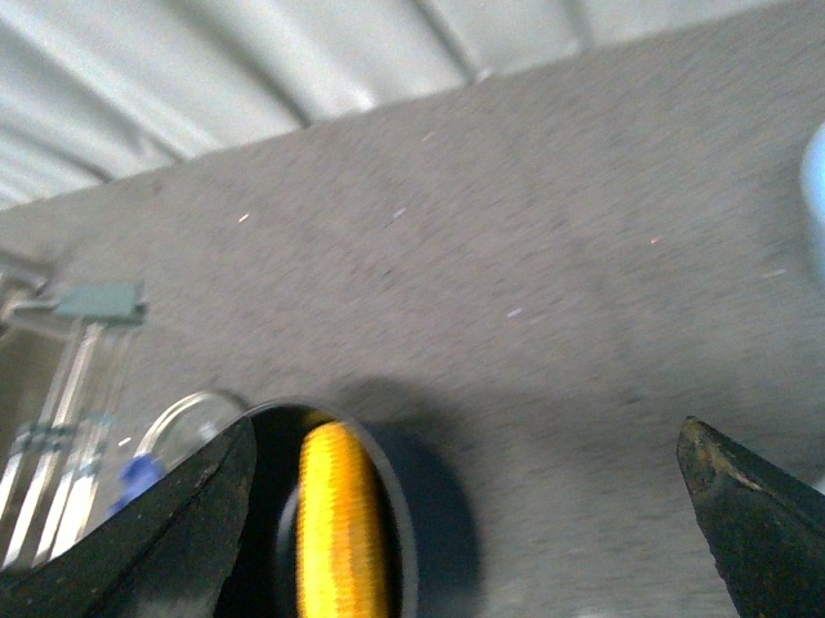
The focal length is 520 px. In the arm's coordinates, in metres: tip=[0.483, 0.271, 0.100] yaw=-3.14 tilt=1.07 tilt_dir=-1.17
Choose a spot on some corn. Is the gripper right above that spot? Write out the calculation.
Corn: at (342, 573)
Spot straight below the gripper: (655, 497)
Offset right in the picture: about -0.141 m
Offset up in the picture: about -0.037 m
Picture right, in the arm's axes = (cos(yaw), sin(yaw)) = (cos(-3.14), sin(-3.14)) = (-1.000, -0.002)
Picture up, in the arm's axes = (-sin(yaw), cos(yaw)) = (0.002, -1.000)
Move = offset right * picture right + offset up * picture up = -0.141 * (-1.000, -0.002) + (-0.037) * (0.002, -1.000) = (0.141, 0.037) m
Goal = tip + move = (0.483, 0.271) + (0.141, 0.037) = (0.624, 0.308) m
Length of the move = sqrt(0.141^2 + 0.037^2) = 0.146 m
Lined up (within 0.02 m)? 0.146 >= 0.02, so no
